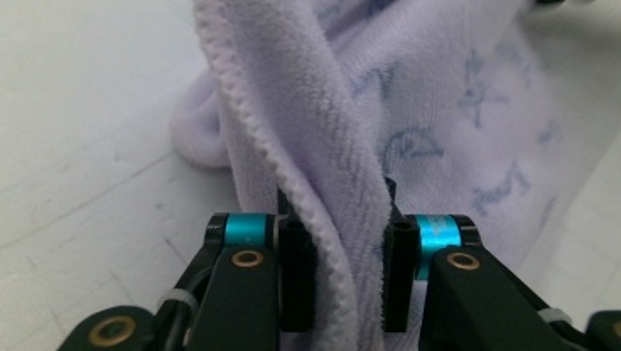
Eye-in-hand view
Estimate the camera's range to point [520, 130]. Approx. 0.171 metres
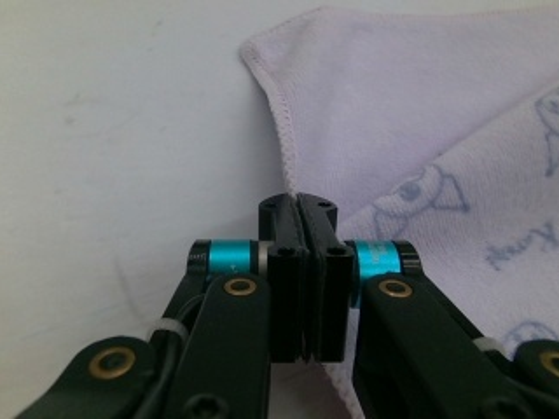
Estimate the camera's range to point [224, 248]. Approx. 0.085 metres
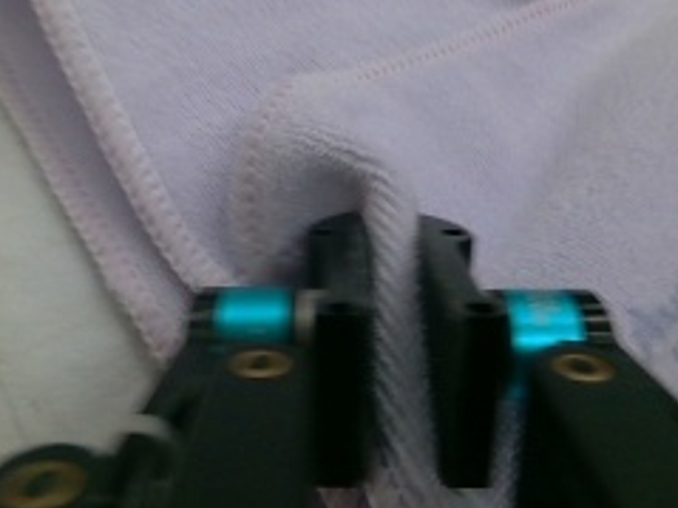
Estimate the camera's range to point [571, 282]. Approx. 0.127 metres
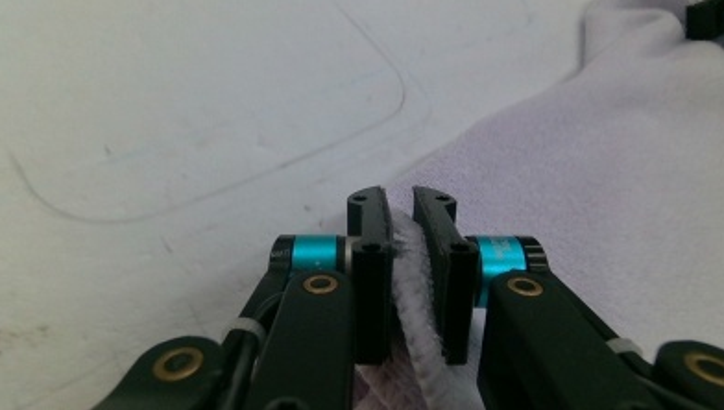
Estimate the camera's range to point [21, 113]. Approx. 0.124 metres
